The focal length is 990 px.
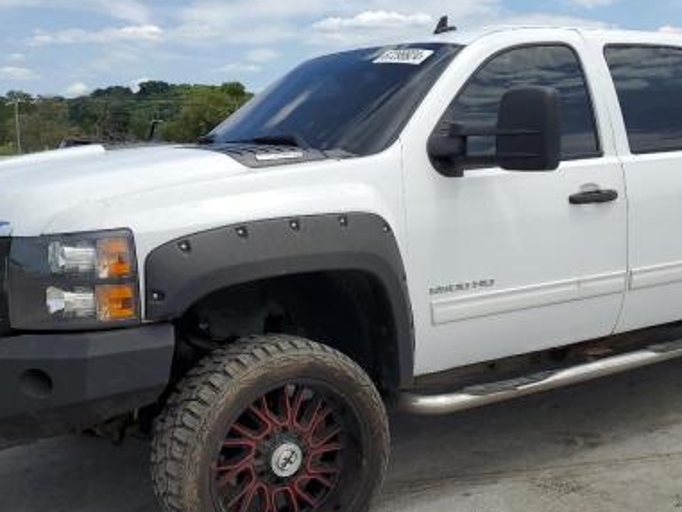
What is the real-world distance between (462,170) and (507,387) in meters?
0.91

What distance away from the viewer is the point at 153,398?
3176 millimetres

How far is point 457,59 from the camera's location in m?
4.00

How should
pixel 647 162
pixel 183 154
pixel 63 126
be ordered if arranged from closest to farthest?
pixel 183 154 → pixel 647 162 → pixel 63 126

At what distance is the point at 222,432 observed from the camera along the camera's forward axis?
3248 millimetres

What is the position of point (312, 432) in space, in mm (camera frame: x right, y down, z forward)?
(-102, 626, 3485)

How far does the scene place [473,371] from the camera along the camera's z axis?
13.9 ft

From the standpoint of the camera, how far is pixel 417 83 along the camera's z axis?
394 cm

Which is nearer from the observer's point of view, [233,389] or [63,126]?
[233,389]

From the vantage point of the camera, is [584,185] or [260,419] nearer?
[260,419]

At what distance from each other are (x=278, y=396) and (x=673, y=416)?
2578mm

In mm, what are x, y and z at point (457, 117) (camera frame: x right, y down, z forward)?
(465, -553, 3948)

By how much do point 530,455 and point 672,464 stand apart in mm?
645

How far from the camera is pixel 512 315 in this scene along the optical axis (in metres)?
4.01

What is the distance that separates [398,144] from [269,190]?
0.59 meters

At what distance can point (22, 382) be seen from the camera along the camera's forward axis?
10.2 feet

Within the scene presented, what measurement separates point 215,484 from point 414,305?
39.8 inches

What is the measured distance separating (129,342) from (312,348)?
66cm

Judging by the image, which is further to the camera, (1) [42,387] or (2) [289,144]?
(2) [289,144]

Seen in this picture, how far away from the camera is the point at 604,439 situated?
4.75 meters

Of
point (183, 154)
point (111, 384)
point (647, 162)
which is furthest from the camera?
point (647, 162)

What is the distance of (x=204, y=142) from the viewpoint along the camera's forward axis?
15.2 ft

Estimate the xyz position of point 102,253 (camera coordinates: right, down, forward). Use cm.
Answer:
(-73, -1, 310)
